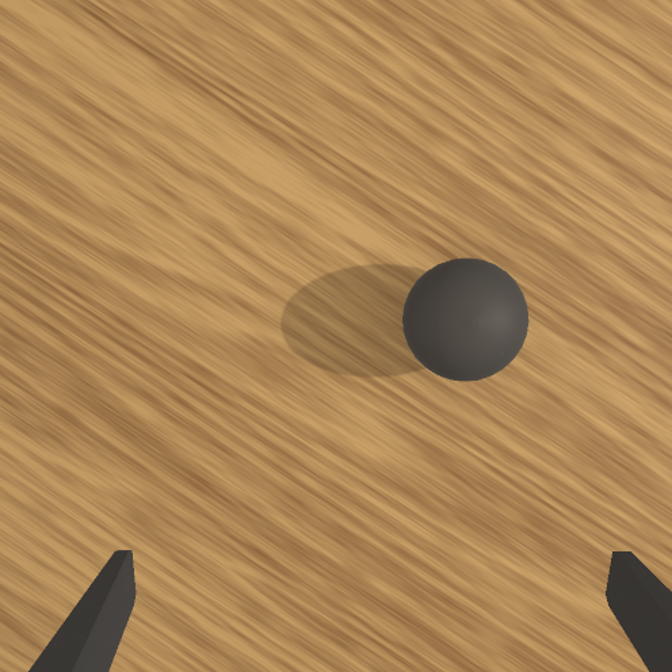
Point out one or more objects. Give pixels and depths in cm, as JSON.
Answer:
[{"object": "ball", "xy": [465, 319], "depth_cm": 18.9}]

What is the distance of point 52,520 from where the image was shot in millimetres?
240

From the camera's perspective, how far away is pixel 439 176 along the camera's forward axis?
0.741 ft

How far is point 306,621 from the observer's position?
0.783 ft

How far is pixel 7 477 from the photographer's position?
0.240 m

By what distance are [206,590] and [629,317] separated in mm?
183

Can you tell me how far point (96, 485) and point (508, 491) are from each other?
0.152 meters

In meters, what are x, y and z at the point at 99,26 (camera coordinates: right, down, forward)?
(-0.084, -0.110, 0.227)

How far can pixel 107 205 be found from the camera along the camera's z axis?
0.758 feet

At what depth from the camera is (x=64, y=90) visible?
229mm

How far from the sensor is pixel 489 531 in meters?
0.234

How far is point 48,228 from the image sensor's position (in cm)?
23.2

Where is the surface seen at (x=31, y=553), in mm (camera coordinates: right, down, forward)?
(-116, 83, 241)

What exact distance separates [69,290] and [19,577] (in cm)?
11.2

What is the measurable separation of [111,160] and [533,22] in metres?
0.154
